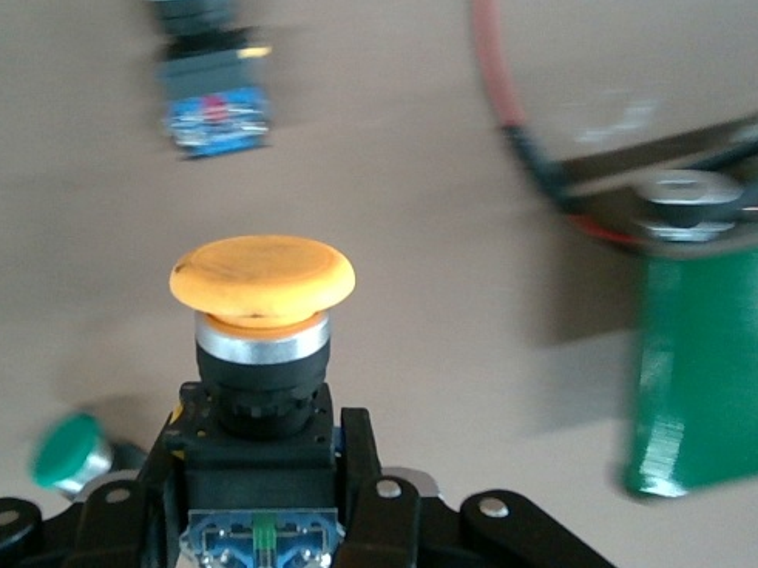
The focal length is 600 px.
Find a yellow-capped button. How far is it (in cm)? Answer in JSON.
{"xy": [249, 280], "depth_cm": 11.8}
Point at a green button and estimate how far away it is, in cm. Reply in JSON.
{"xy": [74, 437], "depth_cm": 29.5}
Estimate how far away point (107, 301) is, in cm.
28.6
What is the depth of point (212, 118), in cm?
22.6
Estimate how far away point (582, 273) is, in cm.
31.9
